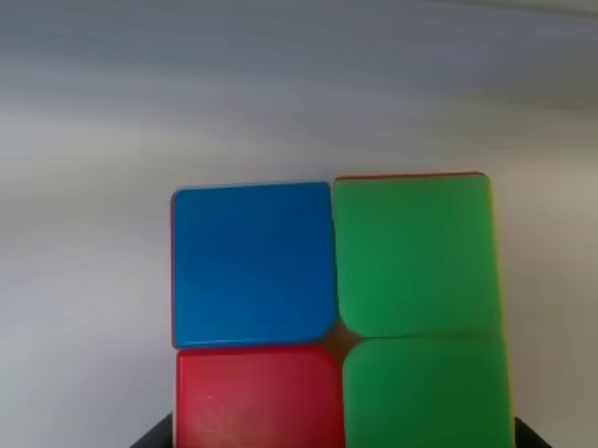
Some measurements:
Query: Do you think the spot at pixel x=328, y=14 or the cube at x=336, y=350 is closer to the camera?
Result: cube at x=336, y=350
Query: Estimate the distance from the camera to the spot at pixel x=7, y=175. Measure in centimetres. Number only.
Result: 16.3
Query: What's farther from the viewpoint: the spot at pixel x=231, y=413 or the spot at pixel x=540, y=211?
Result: spot at pixel x=540, y=211
